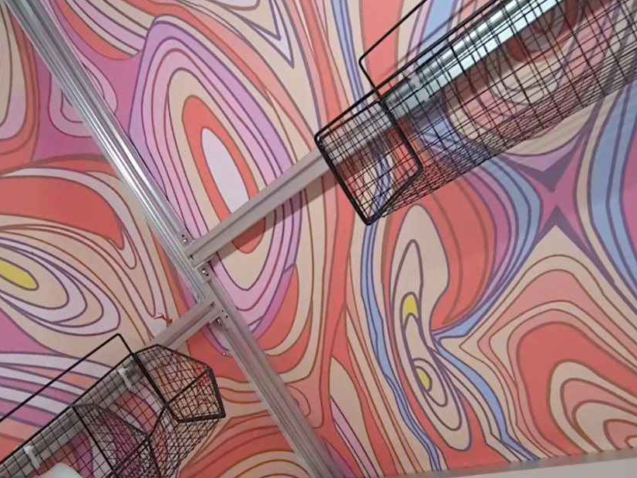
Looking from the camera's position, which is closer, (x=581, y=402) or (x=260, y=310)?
(x=581, y=402)

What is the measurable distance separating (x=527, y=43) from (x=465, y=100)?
74 mm

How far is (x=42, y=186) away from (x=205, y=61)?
0.972 ft

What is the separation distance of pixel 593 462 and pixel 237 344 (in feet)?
1.75

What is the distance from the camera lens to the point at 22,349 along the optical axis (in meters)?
0.64

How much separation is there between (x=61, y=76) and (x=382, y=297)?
0.61m

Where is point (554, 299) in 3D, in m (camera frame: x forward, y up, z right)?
(0.623, -0.068, 0.266)

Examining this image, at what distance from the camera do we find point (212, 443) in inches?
30.86

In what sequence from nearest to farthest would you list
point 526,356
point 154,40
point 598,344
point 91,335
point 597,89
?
point 597,89 < point 598,344 < point 526,356 < point 91,335 < point 154,40

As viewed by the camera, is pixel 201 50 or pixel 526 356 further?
pixel 201 50

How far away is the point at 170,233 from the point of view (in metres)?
0.86

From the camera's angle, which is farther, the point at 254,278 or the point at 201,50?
the point at 254,278

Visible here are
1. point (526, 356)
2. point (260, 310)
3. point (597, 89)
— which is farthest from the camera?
point (260, 310)

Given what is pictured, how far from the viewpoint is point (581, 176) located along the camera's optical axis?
572 millimetres

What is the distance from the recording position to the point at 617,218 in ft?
1.86

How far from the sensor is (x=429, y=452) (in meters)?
0.79

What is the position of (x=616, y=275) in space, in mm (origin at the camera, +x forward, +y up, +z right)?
(583, -41, 310)

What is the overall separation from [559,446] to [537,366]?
11.0 centimetres

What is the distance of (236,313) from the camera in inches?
34.96

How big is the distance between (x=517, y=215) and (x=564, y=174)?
0.06 metres

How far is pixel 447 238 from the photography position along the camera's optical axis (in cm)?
66.6

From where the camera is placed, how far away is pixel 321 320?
0.81 meters

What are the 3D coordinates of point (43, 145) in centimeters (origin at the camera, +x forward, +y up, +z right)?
(78.1, 13.2, -42.3)
